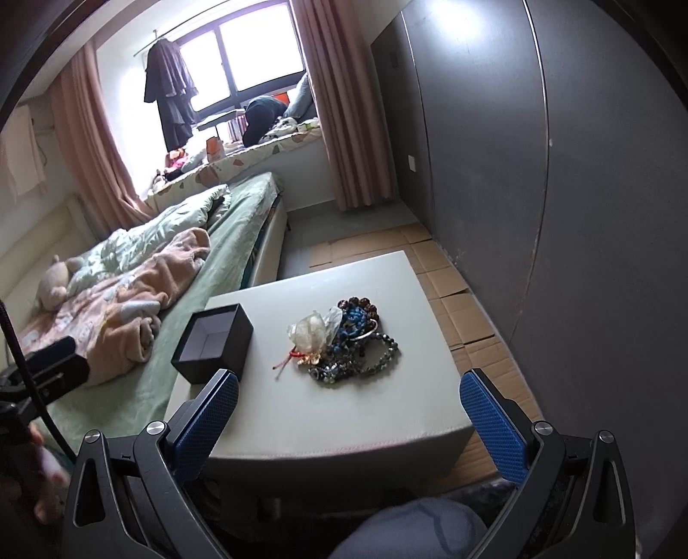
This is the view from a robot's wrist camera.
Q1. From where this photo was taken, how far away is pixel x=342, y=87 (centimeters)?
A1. ~121.6 centimeters

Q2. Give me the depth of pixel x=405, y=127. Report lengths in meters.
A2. ~1.189 meters

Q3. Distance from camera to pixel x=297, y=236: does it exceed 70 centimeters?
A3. yes

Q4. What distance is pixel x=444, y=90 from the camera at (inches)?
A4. ~26.1 inches

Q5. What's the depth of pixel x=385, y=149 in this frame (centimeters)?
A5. ~154.9 centimeters

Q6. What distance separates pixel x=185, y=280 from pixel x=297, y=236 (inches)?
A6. ~46.0 inches

